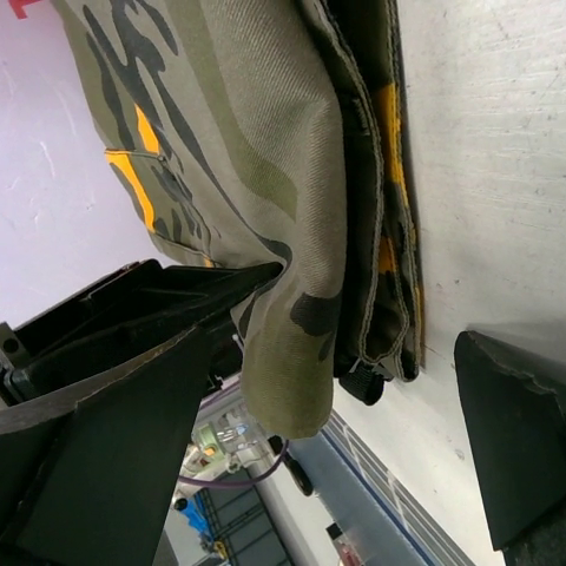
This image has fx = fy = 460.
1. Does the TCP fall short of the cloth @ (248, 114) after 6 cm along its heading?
Nope.
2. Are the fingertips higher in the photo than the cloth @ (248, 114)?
Nope.
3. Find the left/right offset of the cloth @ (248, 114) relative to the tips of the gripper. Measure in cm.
2.2 cm to the left.
